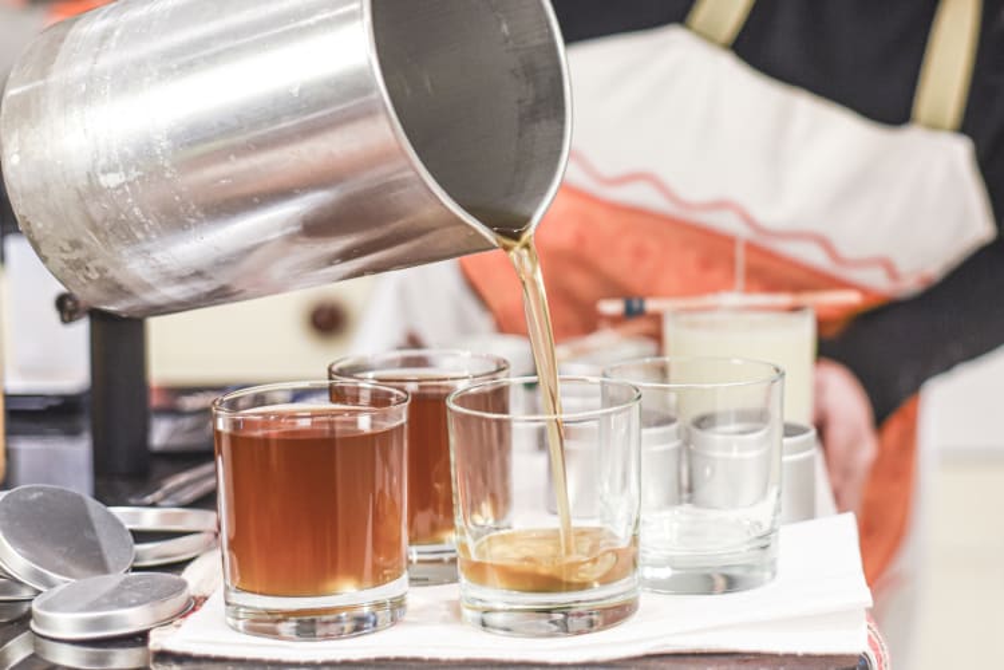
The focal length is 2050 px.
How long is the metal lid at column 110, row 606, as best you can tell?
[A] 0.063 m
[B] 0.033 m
[A]
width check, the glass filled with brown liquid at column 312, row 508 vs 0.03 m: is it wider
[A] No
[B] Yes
[B]
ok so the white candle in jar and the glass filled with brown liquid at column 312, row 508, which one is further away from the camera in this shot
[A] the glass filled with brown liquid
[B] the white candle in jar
[B]
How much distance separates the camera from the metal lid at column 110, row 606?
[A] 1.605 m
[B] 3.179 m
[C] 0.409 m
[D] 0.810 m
[D]
